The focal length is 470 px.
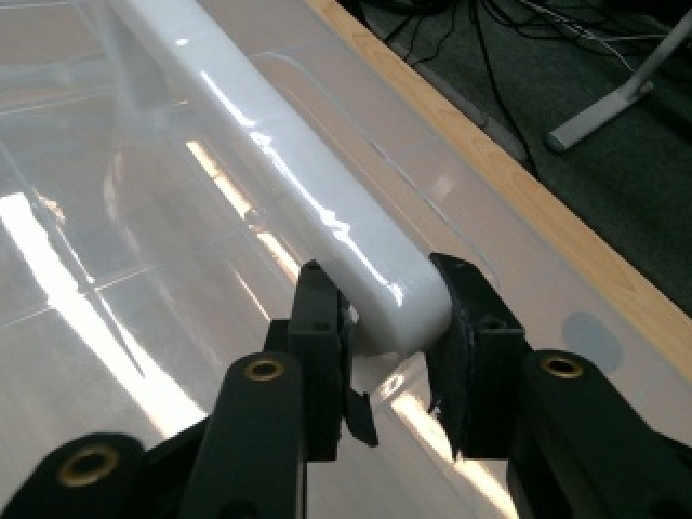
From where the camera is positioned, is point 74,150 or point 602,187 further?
point 602,187

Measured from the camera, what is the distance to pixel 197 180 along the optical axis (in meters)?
0.36

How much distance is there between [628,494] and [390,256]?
53 mm

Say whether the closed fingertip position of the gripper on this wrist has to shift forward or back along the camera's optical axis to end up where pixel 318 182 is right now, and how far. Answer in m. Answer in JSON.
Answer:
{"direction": "back", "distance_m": 0.018}

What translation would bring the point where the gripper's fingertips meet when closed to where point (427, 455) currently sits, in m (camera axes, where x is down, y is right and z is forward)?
(0.118, 0.042, 0.185)

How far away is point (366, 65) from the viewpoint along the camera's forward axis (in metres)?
0.45

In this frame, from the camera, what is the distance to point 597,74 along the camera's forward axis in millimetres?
1535

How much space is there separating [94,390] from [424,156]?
30.5 cm

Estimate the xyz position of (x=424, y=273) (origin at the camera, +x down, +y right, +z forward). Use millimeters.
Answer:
(3, 15, 89)

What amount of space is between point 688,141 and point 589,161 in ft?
1.27

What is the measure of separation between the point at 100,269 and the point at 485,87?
1.37 m

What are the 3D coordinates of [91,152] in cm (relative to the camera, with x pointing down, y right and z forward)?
(-8.3, -19.6, 36.1)

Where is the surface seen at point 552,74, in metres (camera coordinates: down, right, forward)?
(-0.594, 0.664, 1.500)

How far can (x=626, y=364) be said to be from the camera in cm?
34.8

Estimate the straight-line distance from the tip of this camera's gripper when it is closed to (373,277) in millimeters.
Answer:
26

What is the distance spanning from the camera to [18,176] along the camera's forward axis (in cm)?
34.3

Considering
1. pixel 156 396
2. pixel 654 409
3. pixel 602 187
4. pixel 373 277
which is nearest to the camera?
pixel 373 277

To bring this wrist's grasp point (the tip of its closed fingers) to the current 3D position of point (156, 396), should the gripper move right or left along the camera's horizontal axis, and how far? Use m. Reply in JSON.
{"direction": "left", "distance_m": 0.126}

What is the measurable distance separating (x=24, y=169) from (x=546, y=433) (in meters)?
0.40

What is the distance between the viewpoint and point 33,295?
30.6 centimetres

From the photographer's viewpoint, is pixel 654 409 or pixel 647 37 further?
pixel 647 37

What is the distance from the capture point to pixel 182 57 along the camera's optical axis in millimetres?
107

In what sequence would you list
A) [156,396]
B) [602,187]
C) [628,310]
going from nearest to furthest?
1. [156,396]
2. [628,310]
3. [602,187]

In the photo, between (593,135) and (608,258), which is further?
(593,135)

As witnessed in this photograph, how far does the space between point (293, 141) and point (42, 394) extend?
10.65 inches

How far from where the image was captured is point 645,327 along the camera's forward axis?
1.197ft

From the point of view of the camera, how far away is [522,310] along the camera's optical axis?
1.161 feet
